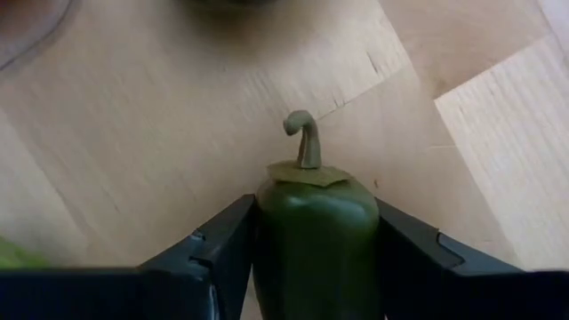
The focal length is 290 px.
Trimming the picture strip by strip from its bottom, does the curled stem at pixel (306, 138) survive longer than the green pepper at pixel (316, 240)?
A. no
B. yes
B
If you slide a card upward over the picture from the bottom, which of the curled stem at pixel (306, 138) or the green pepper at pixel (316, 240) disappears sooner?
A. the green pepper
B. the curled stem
A
